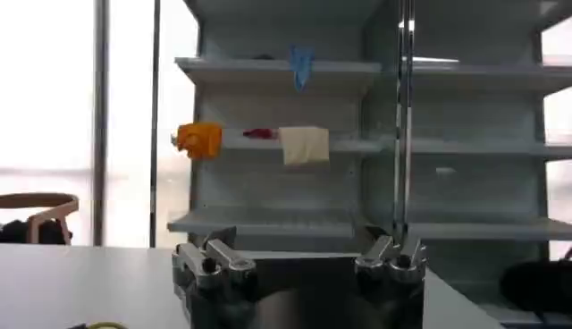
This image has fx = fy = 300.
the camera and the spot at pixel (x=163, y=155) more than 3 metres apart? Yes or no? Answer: No.
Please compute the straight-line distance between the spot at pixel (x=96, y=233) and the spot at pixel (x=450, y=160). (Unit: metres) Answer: 2.155 metres.
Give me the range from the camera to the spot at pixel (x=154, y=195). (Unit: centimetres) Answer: 115.6 centimetres.
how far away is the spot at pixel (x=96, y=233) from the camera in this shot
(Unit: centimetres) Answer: 186.3 centimetres.
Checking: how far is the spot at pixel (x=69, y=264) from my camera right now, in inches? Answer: 23.4 inches.
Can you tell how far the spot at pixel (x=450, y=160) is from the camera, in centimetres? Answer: 156.4 centimetres.
